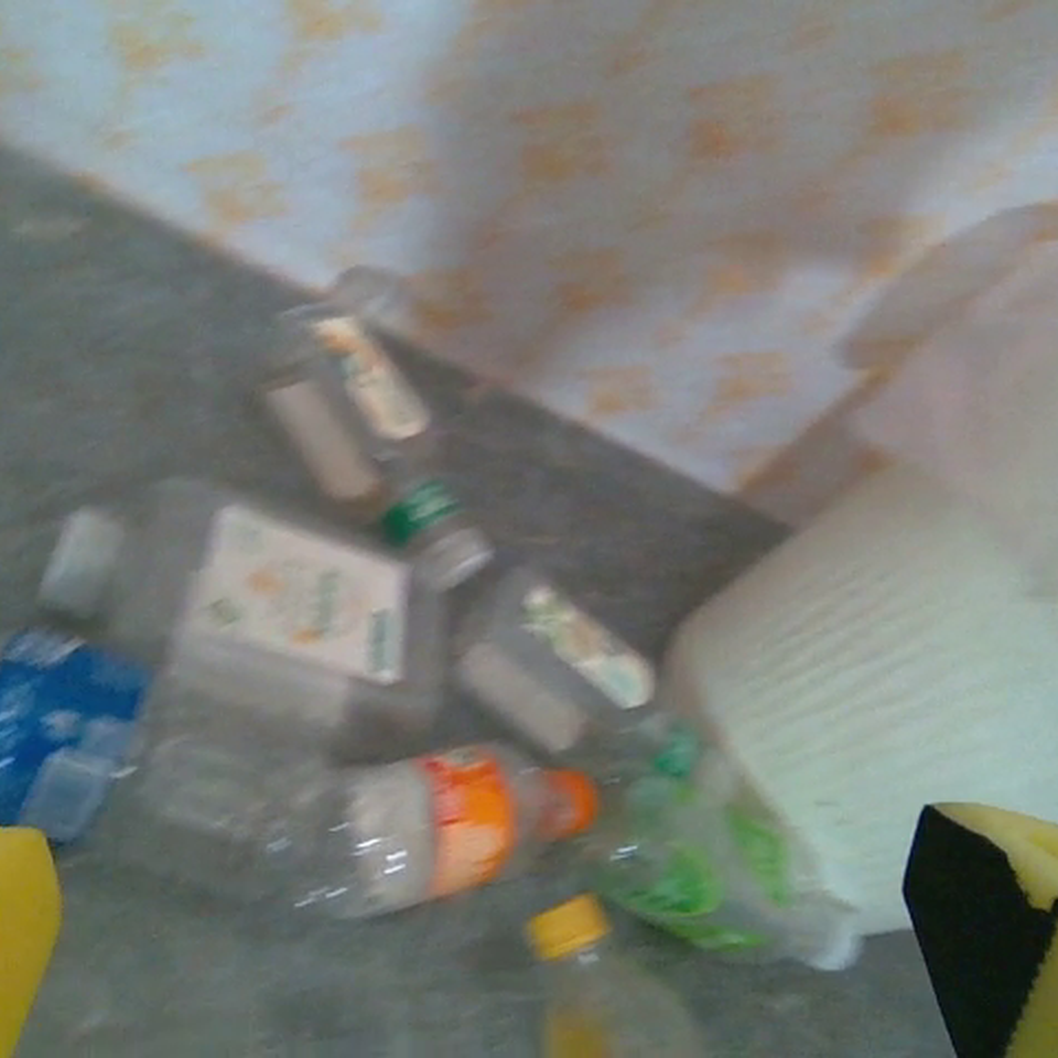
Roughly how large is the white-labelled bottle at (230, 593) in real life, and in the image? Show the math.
Real size ~ 16.4 cm
Edges: (70, 518), (439, 692)
Size in the image = sqrt((439 - 70)**2 + (692 - 518)**2) = 408 px
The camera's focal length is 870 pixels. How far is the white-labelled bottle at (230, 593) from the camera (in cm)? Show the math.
Distance from the camera = focal length * real size / size in the image = 870 * 16.4 / 408 = 35.0 cm
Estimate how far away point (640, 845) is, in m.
0.39
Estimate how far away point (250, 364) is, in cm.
48.9
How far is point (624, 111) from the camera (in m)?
0.47
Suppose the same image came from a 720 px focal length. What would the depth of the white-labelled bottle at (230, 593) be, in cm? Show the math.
Distance from the camera = focal length * real size / size in the image = 720 * 16.4 / 408 = 28.9 cm
